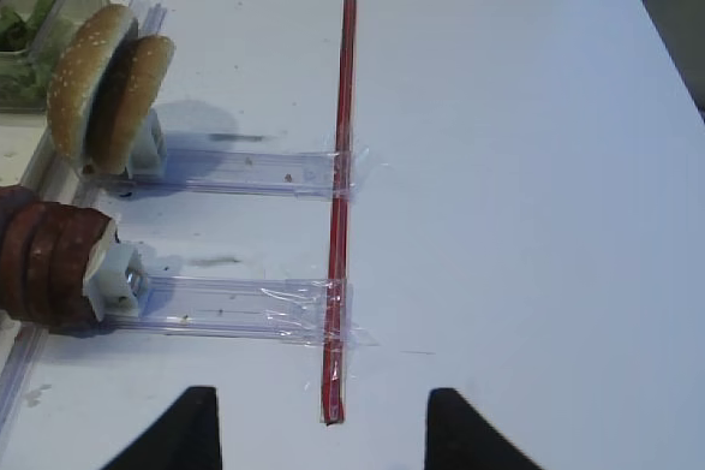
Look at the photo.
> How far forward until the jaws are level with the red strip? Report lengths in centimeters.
24.9 cm
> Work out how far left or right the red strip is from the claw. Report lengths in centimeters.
Right by 1.1 cm
